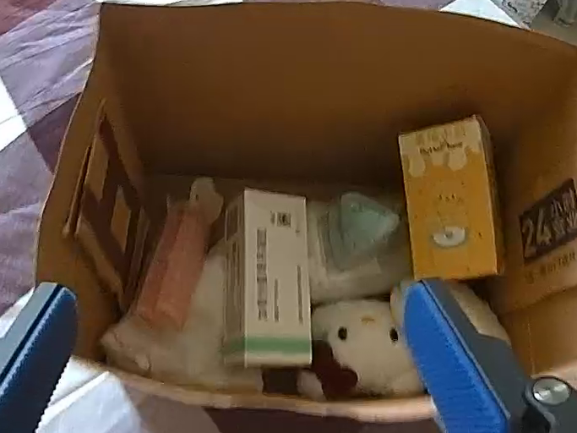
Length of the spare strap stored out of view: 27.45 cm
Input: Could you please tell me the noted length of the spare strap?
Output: The spare strap is noted as 27.45 cm long.
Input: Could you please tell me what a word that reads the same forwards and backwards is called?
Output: It is called a palindrome.
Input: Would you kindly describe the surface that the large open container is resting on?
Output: It is resting on a checked cloth with purple and white areas.
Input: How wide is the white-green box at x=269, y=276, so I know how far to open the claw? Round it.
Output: Roughly 0.04 metres
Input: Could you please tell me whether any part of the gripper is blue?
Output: Yes, it is.
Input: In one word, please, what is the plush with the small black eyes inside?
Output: Box
